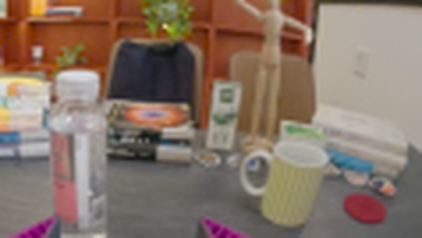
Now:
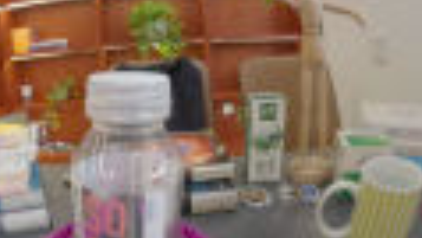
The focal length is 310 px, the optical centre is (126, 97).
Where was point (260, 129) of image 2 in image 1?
[219, 108]
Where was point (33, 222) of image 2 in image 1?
[42, 150]
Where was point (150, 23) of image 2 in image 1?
[162, 3]
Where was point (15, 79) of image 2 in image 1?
[29, 40]
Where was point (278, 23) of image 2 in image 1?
hidden
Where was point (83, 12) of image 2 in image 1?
out of view
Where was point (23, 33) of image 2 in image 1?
out of view
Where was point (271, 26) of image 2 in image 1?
hidden
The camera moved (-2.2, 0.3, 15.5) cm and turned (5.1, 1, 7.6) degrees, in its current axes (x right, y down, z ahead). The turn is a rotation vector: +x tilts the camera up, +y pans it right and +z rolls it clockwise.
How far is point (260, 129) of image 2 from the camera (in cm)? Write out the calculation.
Same point in image 1: (219, 108)
Lens distortion: too large to triangulate
Depth by eye ≈ 41.2 cm
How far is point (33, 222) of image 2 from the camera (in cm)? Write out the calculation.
Same point in image 1: (42, 150)
Lens distortion: too large to triangulate
Depth by eye ≈ 36.6 cm
